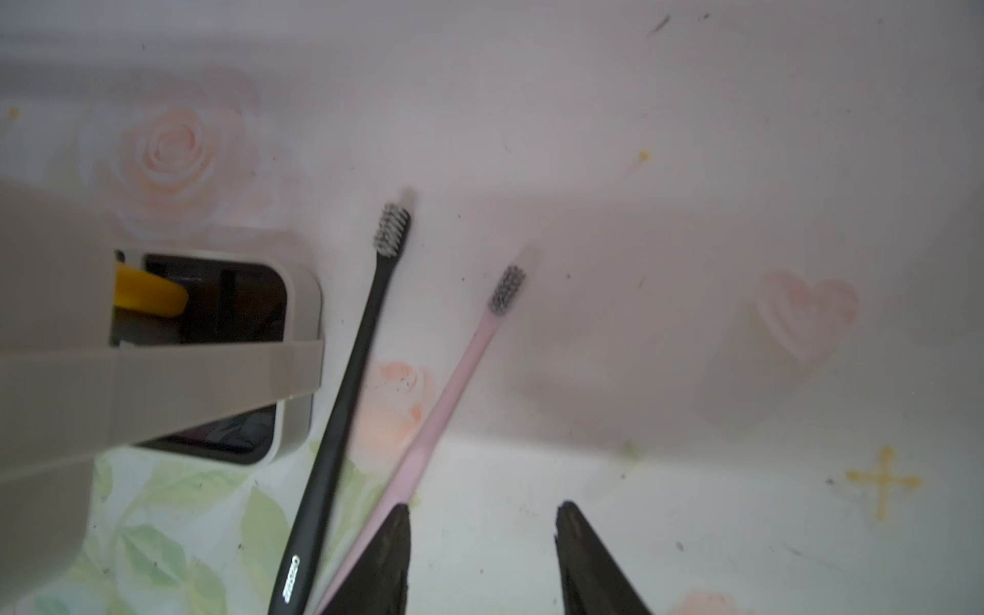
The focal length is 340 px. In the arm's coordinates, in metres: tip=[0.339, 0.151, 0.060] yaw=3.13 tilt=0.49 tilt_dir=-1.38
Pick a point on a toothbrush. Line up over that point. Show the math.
Toothbrush: at (302, 552)
Going straight down, the gripper lands at: (498, 449)
Gap right in the picture ≈ -0.084 m
Gap up in the picture ≈ -0.043 m
Picture right, in the arm's axes = (cos(yaw), sin(yaw)) = (cos(3.13), sin(3.13)) = (-1.000, 0.012)
Picture up, in the arm's axes = (-sin(yaw), cos(yaw)) = (-0.012, -1.000)
Move = gap right × picture right + gap up × picture up = -0.084 × (-1.000, 0.012) + (-0.043) × (-0.012, -1.000) = (0.085, 0.042) m
Target = tip + move = (0.339, 0.151) + (0.085, 0.042) = (0.424, 0.193) m
Distance to move = √(0.085² + 0.042²) = 0.095 m
Lined up already (within 0.02 m)? 0.095 ≥ 0.02, so no
